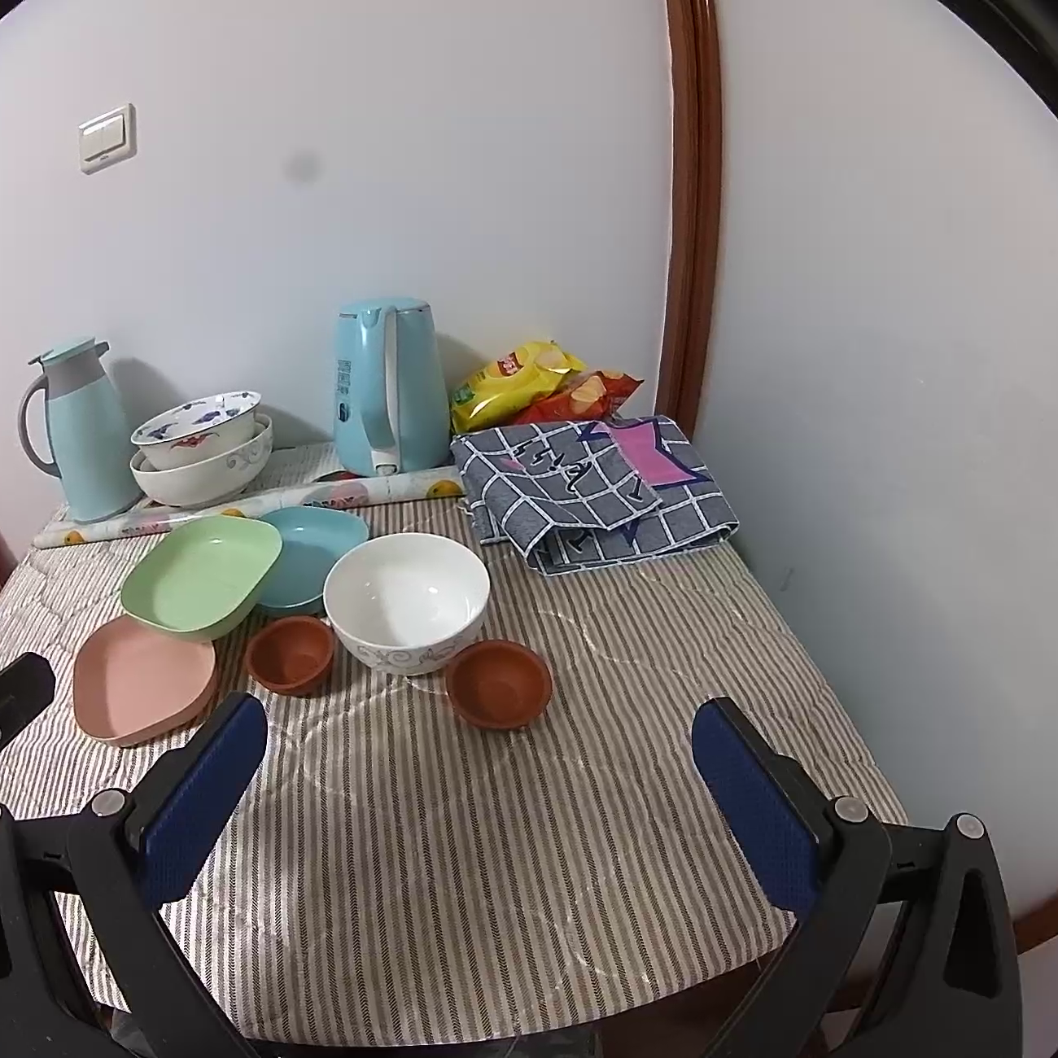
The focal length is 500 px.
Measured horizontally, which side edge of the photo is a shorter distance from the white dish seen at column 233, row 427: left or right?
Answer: Left
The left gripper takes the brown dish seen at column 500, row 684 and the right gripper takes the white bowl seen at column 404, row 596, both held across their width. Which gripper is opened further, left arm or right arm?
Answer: Right arm
